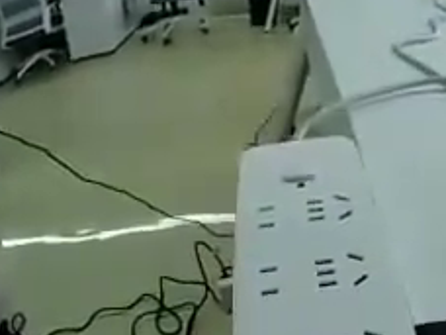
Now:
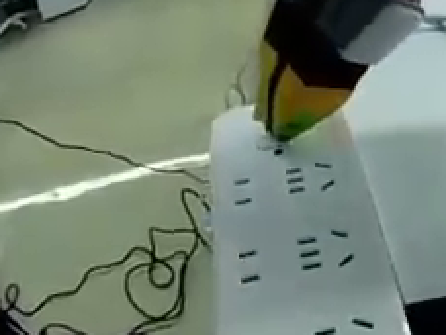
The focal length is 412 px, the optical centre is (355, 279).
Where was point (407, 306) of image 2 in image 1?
[417, 326]
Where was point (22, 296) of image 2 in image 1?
[28, 326]
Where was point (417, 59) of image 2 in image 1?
[430, 117]
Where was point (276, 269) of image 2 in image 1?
[294, 286]
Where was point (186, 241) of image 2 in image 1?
[196, 293]
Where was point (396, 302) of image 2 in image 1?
[406, 319]
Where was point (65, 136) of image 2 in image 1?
[90, 171]
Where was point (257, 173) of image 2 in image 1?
[280, 201]
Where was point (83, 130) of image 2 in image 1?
[102, 173]
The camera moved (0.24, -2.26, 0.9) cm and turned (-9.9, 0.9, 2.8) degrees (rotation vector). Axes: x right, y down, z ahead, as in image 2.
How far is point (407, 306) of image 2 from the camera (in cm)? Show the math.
Same point in image 1: (417, 326)
Lens distortion: small
With the camera's turn undone = (417, 326) rotated by (9.9, -0.9, -2.8) degrees = (411, 252)
Disparity in y = 252 - 306 = -54 px
Pixels from centre = 252 - 279 = -27 px
Depth = (focal length * move down - pixels from centre * move ahead) / disparity = (412 * (-2.26) - (-27) * 0.9) / (-54) = (-931.12 - (-24.3)) / (-54) = -906.82 / (-54) = 16.8 cm
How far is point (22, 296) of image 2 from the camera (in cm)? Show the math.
Same point in image 1: (28, 326)
Lens distortion: too large to triangulate
Estimated depth: about 92.8 cm
